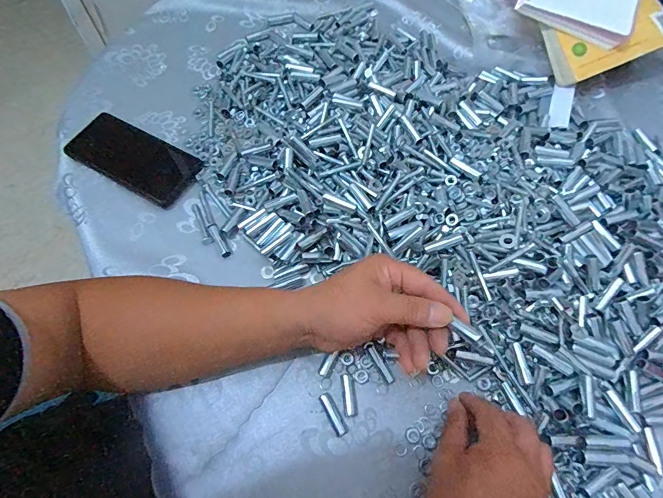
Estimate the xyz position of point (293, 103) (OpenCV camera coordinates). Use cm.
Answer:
(-5.0, -19.3, 50.8)

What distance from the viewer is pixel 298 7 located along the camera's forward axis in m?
0.62

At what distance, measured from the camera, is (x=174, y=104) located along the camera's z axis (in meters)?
0.52

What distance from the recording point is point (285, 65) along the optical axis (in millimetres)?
527

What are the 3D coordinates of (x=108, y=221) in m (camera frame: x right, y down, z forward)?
(-0.262, -0.032, 0.449)

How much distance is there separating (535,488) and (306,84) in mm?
499

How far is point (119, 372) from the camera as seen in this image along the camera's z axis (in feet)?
1.07

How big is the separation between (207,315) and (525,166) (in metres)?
0.38

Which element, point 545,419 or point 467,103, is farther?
point 467,103

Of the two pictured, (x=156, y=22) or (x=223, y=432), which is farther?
(x=156, y=22)

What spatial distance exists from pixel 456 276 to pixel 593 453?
7.52 inches

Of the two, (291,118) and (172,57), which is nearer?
(291,118)

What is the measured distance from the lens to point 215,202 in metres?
0.46

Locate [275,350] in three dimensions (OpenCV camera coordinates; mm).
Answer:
(-51, 92, 346)

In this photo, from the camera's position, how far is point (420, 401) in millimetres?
372

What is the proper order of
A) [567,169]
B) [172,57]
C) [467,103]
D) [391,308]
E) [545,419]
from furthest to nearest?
[172,57] > [467,103] > [567,169] > [545,419] > [391,308]

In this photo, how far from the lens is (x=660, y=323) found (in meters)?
0.39

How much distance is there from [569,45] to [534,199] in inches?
10.47

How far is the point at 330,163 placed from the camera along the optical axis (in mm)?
460

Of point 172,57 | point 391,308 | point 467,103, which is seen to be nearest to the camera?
point 391,308

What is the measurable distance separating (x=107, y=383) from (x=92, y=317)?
61mm

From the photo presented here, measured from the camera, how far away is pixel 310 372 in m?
0.38

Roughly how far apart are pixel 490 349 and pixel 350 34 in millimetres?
493
